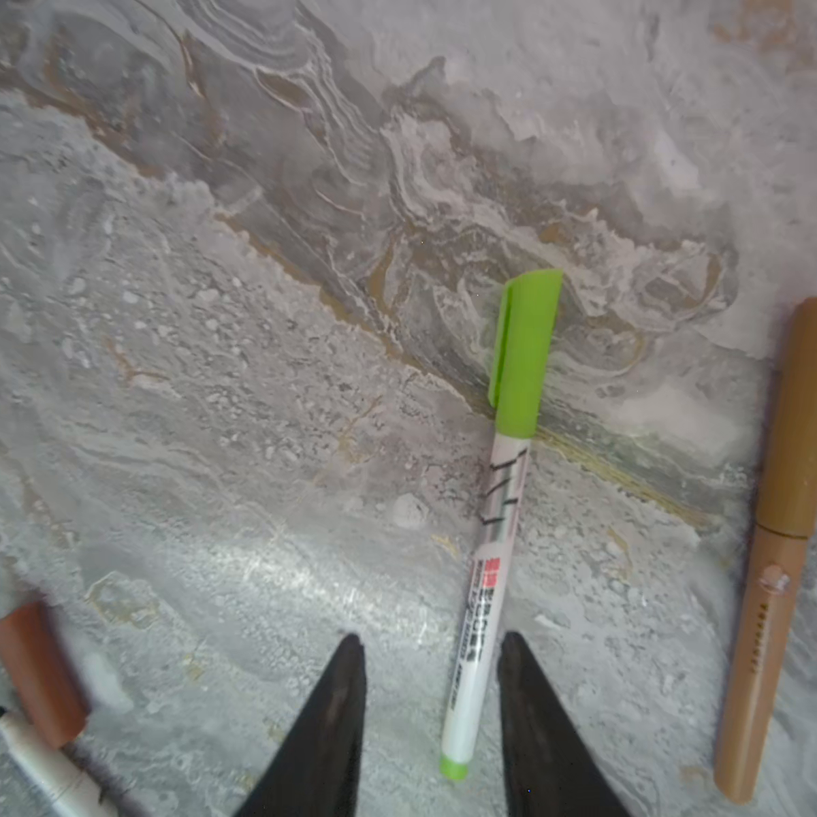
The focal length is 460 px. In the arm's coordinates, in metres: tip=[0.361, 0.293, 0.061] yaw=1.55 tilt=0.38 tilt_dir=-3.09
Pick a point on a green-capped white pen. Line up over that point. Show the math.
Green-capped white pen: at (497, 538)
Going straight down, the gripper lands at: (432, 566)
Offset right in the image ~ 0.019 m
Offset up in the image ~ 0.009 m
Image right, in the arm's axes = (cos(yaw), sin(yaw)) = (cos(1.55), sin(1.55)) = (0.021, 1.000)
Image up, in the arm's axes = (-sin(yaw), cos(yaw)) = (-1.000, 0.021)
Move = offset right * image right + offset up * image up = 0.019 * (0.021, 1.000) + 0.009 * (-1.000, 0.021) = (-0.009, 0.019) m
Target = tip + move = (0.361, 0.293) + (-0.009, 0.019) = (0.352, 0.312) m
Length of the move = sqrt((-0.009)**2 + 0.019**2) = 0.021 m
Lined up already (within 0.02 m)? 0.021 >= 0.02, so no
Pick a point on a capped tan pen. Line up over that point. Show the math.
Capped tan pen: at (780, 552)
Going straight down, the gripper lands at: (432, 566)
Offset right in the image ~ 0.094 m
Offset up in the image ~ 0.011 m
Image right, in the arm's axes = (cos(yaw), sin(yaw)) = (cos(1.55), sin(1.55)) = (0.021, 1.000)
Image up, in the arm's axes = (-sin(yaw), cos(yaw)) = (-1.000, 0.021)
Move = offset right * image right + offset up * image up = 0.094 * (0.021, 1.000) + 0.011 * (-1.000, 0.021) = (-0.009, 0.094) m
Target = tip + move = (0.361, 0.293) + (-0.009, 0.094) = (0.352, 0.387) m
Length of the move = sqrt((-0.009)**2 + 0.094**2) = 0.094 m
Lined up already (within 0.02 m)? 0.094 >= 0.02, so no
